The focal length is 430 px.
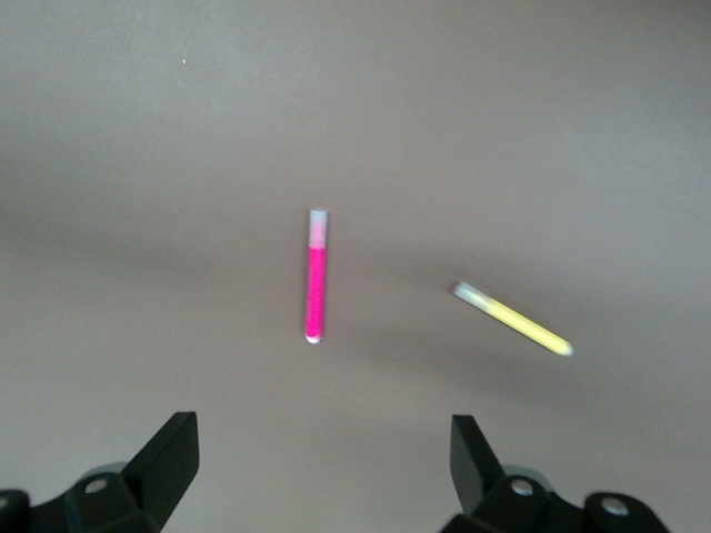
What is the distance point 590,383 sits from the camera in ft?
1.476

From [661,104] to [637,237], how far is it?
0.119 metres

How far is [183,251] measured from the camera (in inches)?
16.44

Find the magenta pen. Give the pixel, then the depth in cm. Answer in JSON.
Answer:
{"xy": [316, 292], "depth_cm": 41.3}

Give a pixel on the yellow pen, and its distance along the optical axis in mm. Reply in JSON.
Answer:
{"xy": [516, 319], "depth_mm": 423}

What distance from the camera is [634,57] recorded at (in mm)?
366

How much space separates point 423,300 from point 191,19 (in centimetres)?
32.6

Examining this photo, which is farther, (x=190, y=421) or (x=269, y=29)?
(x=269, y=29)

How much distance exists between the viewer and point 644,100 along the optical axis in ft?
1.230

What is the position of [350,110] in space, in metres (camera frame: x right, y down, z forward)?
(-0.007, -0.140, 0.381)

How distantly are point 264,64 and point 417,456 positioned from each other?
0.427 metres

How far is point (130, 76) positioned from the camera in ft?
1.232

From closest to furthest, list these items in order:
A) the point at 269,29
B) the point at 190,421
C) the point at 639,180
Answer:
the point at 190,421
the point at 269,29
the point at 639,180

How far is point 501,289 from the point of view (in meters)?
0.423

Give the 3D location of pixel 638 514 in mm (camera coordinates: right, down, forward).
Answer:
(61, 54, 93)

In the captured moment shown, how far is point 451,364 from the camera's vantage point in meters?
0.445

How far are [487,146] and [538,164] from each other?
2.00 inches

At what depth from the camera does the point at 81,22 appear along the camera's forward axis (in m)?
0.365
